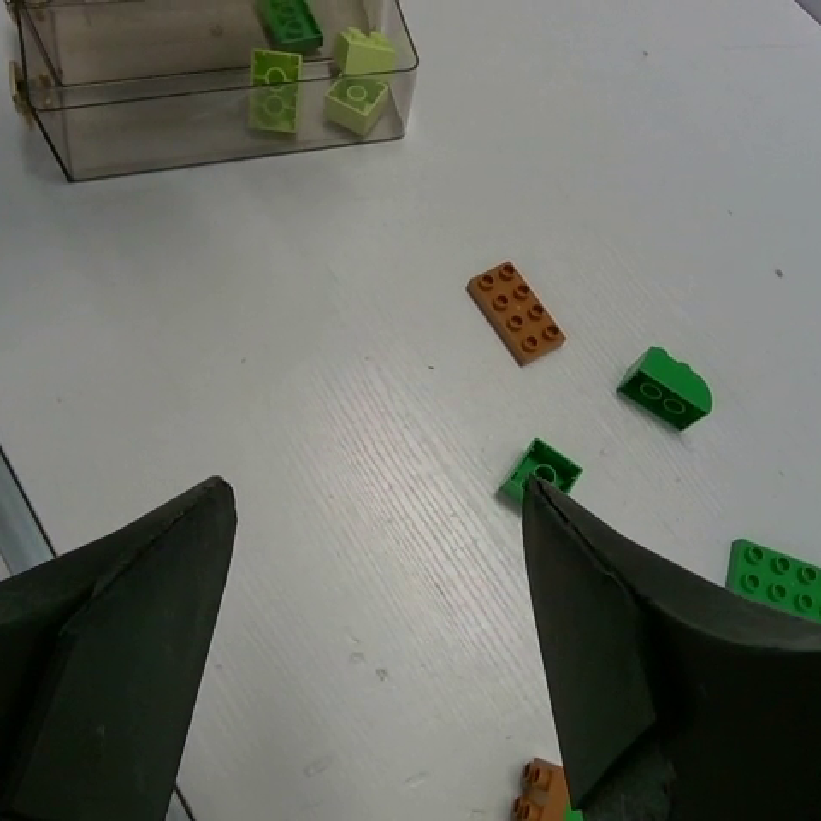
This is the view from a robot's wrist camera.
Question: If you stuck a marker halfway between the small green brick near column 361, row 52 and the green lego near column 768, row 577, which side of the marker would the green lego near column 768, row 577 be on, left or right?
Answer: Right.

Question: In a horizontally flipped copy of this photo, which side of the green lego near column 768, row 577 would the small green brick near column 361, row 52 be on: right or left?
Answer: Right.

